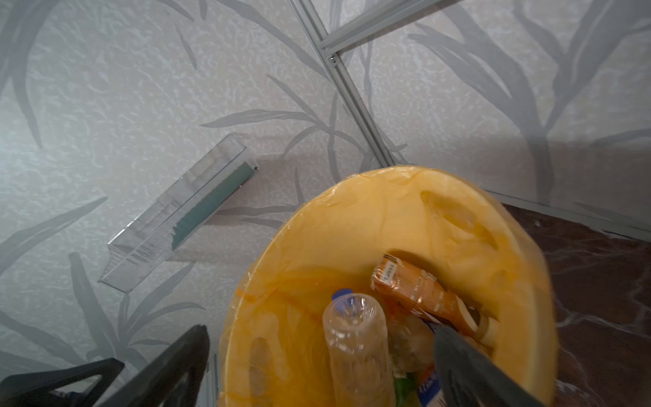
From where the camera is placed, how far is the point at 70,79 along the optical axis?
408 mm

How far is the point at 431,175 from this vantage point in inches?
8.40

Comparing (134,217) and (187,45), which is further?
(134,217)

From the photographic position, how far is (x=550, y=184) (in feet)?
1.293

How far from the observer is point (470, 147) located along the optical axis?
470mm

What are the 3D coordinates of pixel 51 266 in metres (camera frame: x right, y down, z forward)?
(-0.553, 0.120, 0.475)

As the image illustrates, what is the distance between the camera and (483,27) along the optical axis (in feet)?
1.021

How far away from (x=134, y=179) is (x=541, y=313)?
63.7cm

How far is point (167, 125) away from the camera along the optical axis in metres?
0.489

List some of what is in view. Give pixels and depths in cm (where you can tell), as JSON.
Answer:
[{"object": "amber-wrapped bottle", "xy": [415, 288], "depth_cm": 30.4}, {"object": "clear ribbed plastic bottle", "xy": [355, 338]}]

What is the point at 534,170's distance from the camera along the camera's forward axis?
1.312 feet

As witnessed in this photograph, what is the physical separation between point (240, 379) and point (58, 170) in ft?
1.720

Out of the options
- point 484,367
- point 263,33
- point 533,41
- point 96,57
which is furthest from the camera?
point 263,33

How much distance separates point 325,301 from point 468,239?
8.32 inches

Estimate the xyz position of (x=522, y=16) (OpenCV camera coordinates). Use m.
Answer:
(0.247, -0.213, 0.276)

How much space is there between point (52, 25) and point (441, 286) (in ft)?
2.381

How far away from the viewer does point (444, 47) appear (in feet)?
1.206

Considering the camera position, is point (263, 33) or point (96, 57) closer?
point (96, 57)
